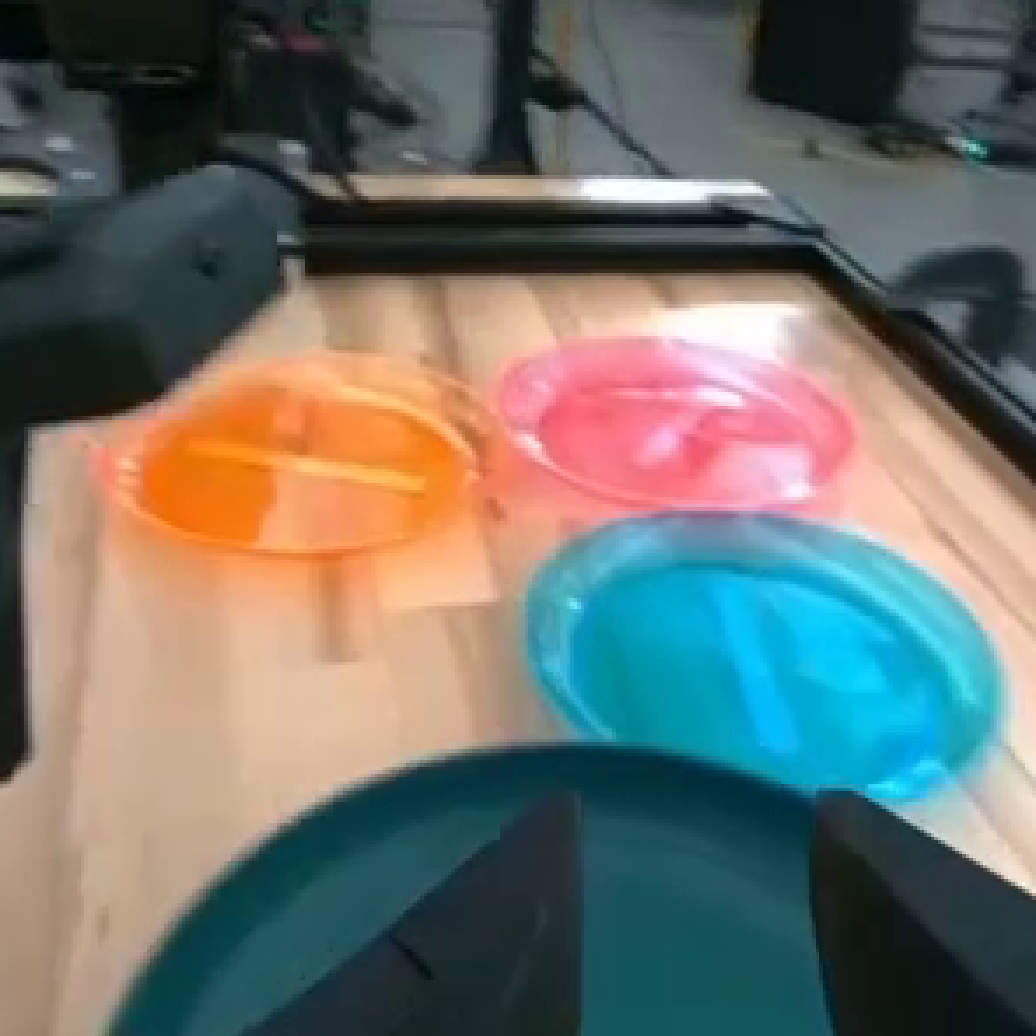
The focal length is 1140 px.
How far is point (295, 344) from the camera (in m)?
0.546
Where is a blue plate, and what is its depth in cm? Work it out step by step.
Pixel: (747, 645)
Endpoints: (534, 589), (1004, 703)
Apparent size = sqrt((1004 - 534)**2 + (703 - 589)**2) = 484 px
Real size ~ 16.0 cm
Depth = focal length * real size / apparent size = 1140 * 16.0 / 484 = 37.7 cm
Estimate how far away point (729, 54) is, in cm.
495.5
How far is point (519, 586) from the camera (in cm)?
41.1
